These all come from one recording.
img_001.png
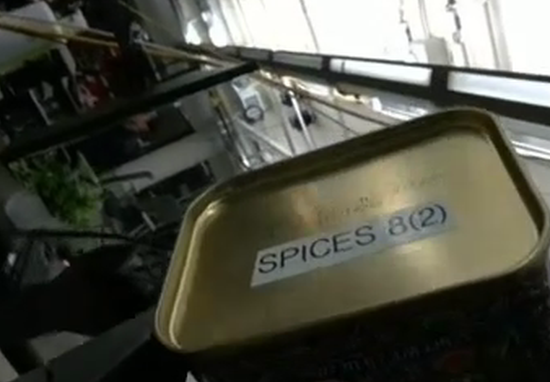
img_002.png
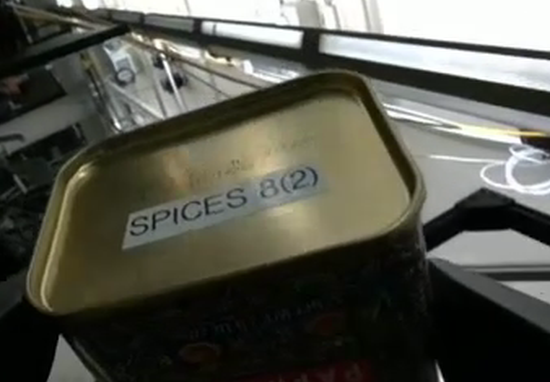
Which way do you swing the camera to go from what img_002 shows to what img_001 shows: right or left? Left.
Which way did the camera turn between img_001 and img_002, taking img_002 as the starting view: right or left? Left.
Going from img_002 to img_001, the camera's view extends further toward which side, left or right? Left.
